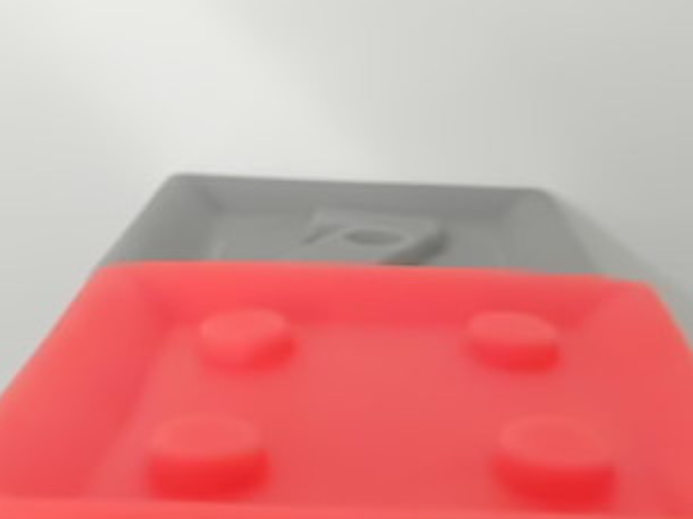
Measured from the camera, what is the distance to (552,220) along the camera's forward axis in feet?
0.520

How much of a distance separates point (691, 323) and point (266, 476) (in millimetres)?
115

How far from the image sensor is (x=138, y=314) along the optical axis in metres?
0.095

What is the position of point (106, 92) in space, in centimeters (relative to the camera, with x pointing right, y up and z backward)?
(-3.4, 2.3, -16.5)

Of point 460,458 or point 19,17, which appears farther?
point 19,17

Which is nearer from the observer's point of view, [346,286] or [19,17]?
[346,286]

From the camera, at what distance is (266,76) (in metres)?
0.164

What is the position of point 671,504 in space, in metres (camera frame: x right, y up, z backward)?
(0.020, -0.015, -0.070)

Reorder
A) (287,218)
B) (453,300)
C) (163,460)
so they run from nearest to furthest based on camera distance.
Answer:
(163,460), (453,300), (287,218)

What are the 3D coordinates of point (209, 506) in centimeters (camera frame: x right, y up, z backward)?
(-0.8, -1.4, -6.7)

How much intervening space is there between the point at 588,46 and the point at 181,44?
0.186 feet

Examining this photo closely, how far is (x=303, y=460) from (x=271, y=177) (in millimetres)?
98

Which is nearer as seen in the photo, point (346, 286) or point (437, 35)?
point (346, 286)

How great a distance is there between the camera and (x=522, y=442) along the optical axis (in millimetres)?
72

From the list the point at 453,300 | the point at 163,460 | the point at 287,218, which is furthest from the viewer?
the point at 287,218

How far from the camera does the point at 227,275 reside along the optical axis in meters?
0.099

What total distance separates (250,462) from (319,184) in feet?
0.324

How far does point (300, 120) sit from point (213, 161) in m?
0.014

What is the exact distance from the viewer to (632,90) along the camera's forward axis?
16.3 cm

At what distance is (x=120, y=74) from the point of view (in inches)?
6.47

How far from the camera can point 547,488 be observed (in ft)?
0.230

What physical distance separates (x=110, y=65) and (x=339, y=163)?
3.5 centimetres

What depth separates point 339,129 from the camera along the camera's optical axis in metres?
0.165
